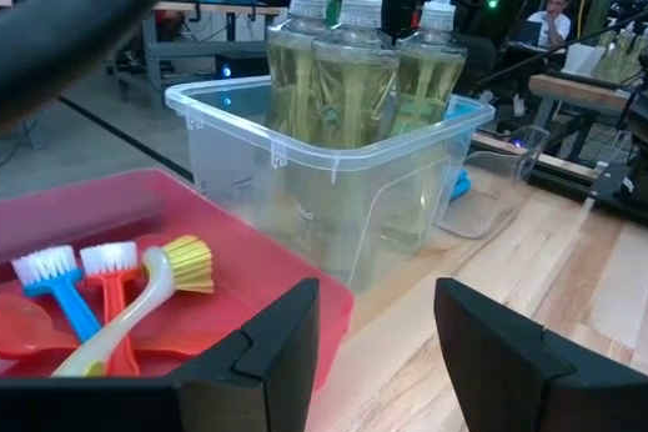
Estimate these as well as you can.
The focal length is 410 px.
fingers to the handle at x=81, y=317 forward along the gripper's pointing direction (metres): 0.140
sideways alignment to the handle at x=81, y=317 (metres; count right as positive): -0.190
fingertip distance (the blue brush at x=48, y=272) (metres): 0.289
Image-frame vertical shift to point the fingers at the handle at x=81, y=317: down
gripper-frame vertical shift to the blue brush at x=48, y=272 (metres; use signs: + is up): -0.074
